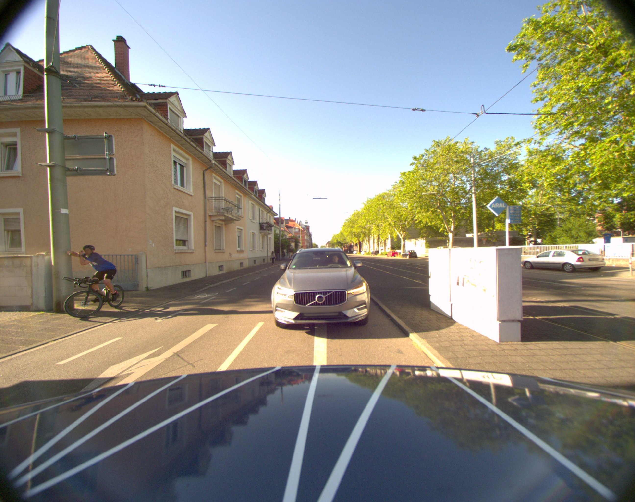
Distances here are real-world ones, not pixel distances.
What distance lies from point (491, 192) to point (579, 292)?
2543 cm

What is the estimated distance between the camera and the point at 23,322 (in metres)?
5.46

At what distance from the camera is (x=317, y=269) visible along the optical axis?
7.20m

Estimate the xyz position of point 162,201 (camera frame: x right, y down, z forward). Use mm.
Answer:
(-7240, -2392, 10296)

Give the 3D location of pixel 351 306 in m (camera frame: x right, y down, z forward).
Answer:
(0.57, 0.90, 3.83)

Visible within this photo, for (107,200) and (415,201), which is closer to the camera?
(107,200)

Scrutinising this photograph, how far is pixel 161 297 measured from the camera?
28.5 ft

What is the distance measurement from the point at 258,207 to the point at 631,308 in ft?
87.1

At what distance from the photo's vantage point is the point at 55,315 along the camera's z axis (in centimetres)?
577

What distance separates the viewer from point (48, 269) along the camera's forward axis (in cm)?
594

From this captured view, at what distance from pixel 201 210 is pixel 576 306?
16294mm

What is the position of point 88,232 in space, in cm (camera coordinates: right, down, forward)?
(-955, -85, 924)

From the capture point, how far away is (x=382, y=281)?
431 inches

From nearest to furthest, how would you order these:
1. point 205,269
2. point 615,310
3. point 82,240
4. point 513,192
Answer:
point 615,310 → point 82,240 → point 205,269 → point 513,192

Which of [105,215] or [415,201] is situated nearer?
[105,215]

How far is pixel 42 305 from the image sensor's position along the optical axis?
5.81 m

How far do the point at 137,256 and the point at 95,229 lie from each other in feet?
7.25

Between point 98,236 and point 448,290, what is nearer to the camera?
point 448,290

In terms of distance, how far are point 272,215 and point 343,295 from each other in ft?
102

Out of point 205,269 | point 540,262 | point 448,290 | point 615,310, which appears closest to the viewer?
point 448,290

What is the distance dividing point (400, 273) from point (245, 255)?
46.9ft

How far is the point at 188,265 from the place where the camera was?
1225cm

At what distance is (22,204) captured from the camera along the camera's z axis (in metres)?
9.21
